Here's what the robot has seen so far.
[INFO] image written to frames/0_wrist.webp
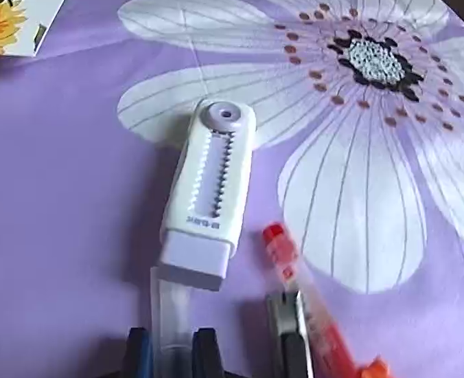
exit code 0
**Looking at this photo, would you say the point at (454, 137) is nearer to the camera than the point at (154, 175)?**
no

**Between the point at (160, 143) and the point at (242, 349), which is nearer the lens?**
point at (242, 349)

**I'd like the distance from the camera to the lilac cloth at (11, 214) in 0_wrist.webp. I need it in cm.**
14.1

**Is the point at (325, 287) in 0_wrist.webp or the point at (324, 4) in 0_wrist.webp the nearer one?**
point at (325, 287) in 0_wrist.webp

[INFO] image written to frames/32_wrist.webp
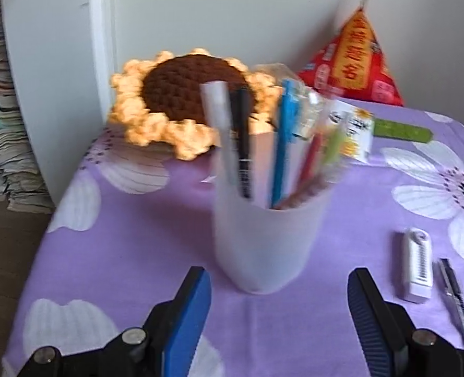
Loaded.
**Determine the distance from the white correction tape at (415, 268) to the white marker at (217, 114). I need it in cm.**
20.0

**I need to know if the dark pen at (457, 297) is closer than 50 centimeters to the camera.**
yes

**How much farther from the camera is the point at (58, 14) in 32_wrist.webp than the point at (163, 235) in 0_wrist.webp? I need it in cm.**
37.3

